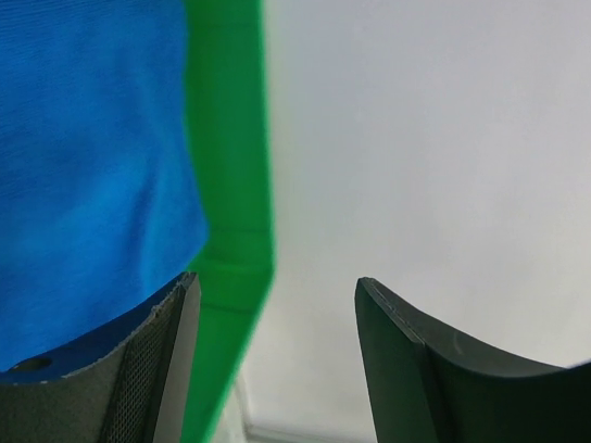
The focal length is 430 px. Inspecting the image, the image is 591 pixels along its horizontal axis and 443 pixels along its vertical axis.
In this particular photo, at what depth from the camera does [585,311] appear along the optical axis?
0.33 m

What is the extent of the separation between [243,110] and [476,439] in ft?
0.75

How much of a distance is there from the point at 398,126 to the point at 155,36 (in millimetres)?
155

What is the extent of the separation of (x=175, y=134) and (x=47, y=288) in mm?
121

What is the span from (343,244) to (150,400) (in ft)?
0.86

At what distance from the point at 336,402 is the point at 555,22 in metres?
0.39

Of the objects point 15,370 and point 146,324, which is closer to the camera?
point 15,370

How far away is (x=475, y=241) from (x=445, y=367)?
0.27m

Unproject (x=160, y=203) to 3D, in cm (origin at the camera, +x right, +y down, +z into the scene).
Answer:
(-7.6, -1.0, 23.9)

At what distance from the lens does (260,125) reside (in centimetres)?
26.4

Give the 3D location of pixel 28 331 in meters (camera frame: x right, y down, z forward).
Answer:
(-0.100, 0.041, 0.155)

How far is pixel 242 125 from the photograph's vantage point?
0.868 ft

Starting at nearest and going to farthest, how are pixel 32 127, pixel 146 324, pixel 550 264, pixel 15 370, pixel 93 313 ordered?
pixel 15 370
pixel 146 324
pixel 32 127
pixel 93 313
pixel 550 264

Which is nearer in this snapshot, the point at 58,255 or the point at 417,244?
the point at 58,255

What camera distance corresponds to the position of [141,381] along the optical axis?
86 millimetres

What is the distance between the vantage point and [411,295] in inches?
14.20

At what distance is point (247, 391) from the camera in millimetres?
478

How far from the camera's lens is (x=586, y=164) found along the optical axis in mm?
271

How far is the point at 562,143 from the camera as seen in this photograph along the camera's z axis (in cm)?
26.7

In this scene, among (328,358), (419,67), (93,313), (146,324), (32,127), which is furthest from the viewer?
(328,358)

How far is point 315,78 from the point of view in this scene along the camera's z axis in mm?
272

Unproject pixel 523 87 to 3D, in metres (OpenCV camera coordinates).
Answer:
(0.134, -0.079, 0.253)

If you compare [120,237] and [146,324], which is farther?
[120,237]
